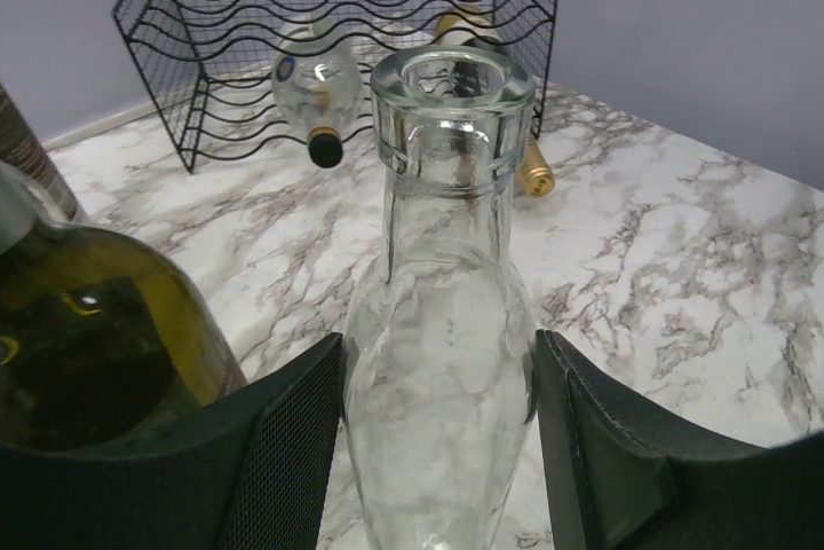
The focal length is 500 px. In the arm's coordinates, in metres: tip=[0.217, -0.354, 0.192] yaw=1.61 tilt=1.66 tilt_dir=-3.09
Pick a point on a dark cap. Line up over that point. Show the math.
Dark cap: pixel (325, 149)
Spot straight below the gripper: (440, 343)
Gap right in the picture: about -0.100 m
Gap up in the picture: about 0.274 m
Picture right, in the arm's axes = (cos(yaw), sin(yaw)) = (cos(1.61), sin(1.61)) = (-0.039, 0.999)
Picture up, in the arm's axes = (-sin(yaw), cos(yaw)) = (-0.999, -0.039)
Move = gap right * picture right + gap up * picture up = -0.100 * (-0.039, 0.999) + 0.274 * (-0.999, -0.039) = (-0.270, -0.111) m
Target = tip + move = (0.217, -0.354) + (-0.270, -0.111) = (-0.053, -0.465) m
Length of the move = sqrt((-0.270)^2 + (-0.111)^2) = 0.292 m
Lined up before moving (within 0.02 m)? 0.292 >= 0.02, so no
